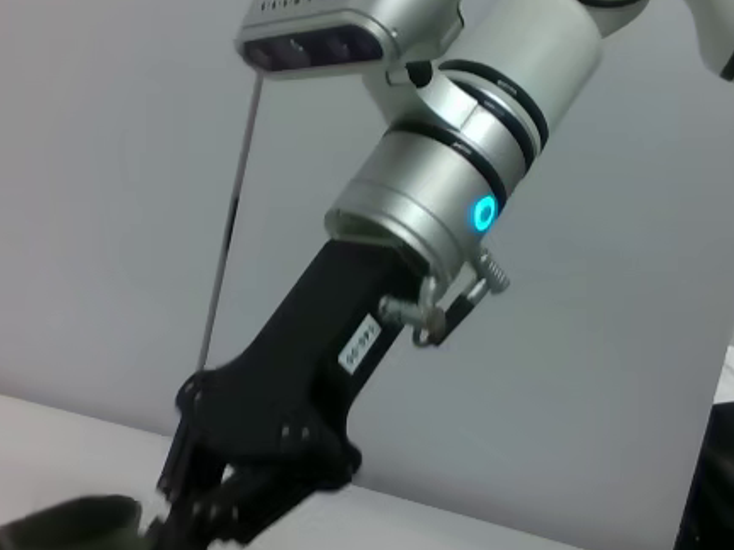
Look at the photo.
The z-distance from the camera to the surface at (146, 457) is 30.2 in.
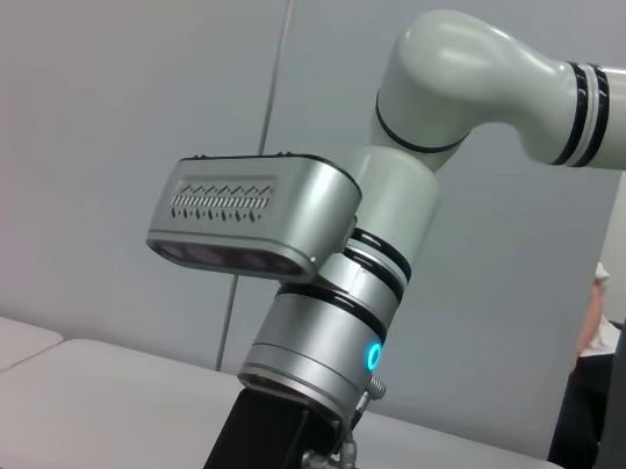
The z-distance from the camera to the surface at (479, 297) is 30.9 in.
